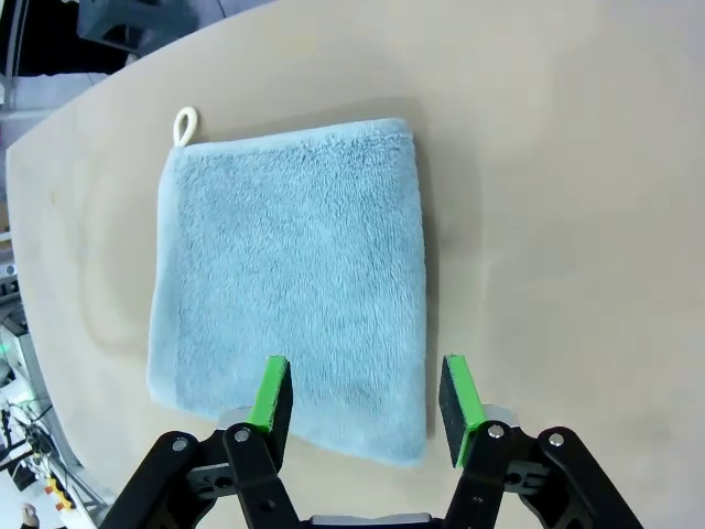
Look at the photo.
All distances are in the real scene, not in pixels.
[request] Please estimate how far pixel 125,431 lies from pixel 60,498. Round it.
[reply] ~148 centimetres.
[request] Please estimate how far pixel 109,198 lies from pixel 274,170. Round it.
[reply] ~20 centimetres.
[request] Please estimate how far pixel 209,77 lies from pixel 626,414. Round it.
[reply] ~31 centimetres.
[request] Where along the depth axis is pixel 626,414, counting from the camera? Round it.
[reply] ~16 centimetres.
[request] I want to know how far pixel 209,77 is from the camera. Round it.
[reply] ~23 centimetres.
